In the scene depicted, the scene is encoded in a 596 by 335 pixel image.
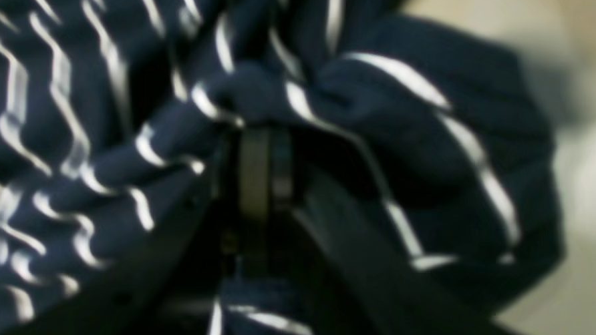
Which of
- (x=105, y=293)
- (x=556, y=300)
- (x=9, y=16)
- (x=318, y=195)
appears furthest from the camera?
(x=9, y=16)

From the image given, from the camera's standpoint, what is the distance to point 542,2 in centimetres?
13.8

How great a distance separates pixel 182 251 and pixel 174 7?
0.376 feet

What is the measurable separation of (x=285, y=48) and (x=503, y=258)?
3.91 inches

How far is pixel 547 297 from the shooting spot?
117 mm

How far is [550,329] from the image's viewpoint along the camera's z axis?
0.118m

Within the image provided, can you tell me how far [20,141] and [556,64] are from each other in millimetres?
216

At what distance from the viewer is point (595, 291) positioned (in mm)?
120

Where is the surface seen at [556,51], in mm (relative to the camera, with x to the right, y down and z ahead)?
(88, -40, 135)

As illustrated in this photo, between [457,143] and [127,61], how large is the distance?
0.126 meters

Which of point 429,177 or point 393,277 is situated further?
point 429,177

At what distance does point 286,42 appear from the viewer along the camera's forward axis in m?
0.137

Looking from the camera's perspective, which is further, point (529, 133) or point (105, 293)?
point (529, 133)

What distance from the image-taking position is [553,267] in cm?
11.6

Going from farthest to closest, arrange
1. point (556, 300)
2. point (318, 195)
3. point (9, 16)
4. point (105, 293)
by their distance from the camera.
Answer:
point (9, 16) → point (556, 300) → point (318, 195) → point (105, 293)

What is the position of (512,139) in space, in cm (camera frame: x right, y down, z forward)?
(6.3, -0.8, 11.5)

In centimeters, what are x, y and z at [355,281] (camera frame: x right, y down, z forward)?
(1.0, 1.9, 6.3)

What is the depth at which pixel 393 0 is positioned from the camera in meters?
0.136

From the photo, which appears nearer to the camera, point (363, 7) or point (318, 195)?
point (318, 195)

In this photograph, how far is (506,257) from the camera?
115 mm

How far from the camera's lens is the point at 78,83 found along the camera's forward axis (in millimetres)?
149

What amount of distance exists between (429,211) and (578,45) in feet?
0.259

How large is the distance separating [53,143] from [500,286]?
17.8 centimetres
